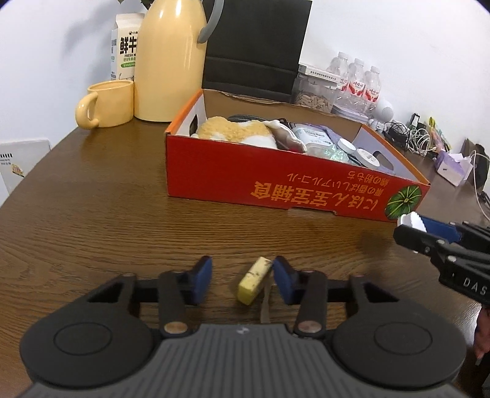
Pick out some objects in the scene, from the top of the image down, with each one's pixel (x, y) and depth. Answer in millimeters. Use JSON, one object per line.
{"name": "milk carton", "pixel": [125, 31], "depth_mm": 326}
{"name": "yellow pitcher", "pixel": [173, 35], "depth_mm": 299}
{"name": "clear plastic bottle", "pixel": [339, 65], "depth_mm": 549}
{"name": "clear plastic bottle", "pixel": [372, 80], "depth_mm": 567}
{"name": "clear plastic bottle", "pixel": [356, 84], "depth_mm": 565}
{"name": "clear plastic container", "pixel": [310, 91], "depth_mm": 512}
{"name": "yellow mug", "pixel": [107, 104], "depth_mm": 329}
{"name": "plush toy", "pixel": [255, 133], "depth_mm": 270}
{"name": "white cable", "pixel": [419, 143], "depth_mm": 643}
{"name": "white bottle cap", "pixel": [343, 144], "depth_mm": 310}
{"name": "white bottle cap", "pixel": [364, 157], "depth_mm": 280}
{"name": "red cardboard box", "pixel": [197, 169], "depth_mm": 211}
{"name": "white bottle cap", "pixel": [412, 219], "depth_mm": 170}
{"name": "small yellow block", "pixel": [250, 286], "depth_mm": 146}

